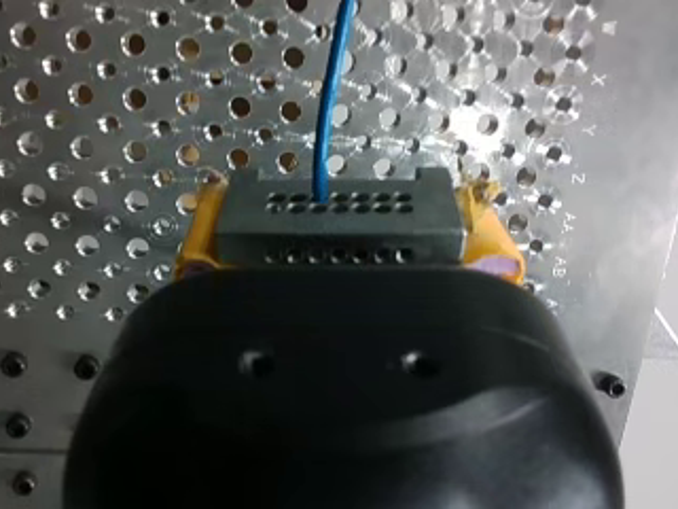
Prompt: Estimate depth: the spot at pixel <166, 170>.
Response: Roughly 25.4 cm

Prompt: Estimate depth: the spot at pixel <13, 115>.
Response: Roughly 24.1 cm

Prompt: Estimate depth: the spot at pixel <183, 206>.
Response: Roughly 26.0 cm

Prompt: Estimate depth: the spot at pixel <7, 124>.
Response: Roughly 24.2 cm

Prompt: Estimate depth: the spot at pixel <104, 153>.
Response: Roughly 24.9 cm

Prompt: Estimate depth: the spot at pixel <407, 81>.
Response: Roughly 25.3 cm

